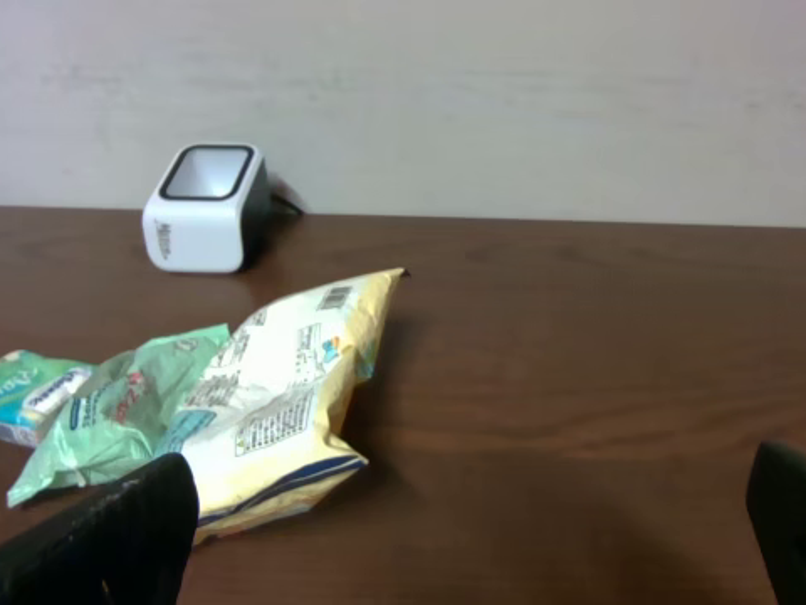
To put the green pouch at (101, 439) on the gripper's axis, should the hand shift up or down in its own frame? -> down
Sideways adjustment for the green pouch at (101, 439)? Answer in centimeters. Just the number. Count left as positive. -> 18
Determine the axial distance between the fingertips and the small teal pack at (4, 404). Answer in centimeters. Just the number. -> 18
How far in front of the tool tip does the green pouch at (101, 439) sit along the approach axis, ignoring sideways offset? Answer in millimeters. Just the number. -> 147
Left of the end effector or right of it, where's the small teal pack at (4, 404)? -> left
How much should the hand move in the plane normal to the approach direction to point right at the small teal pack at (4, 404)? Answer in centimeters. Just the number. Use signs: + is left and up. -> (26, -11)
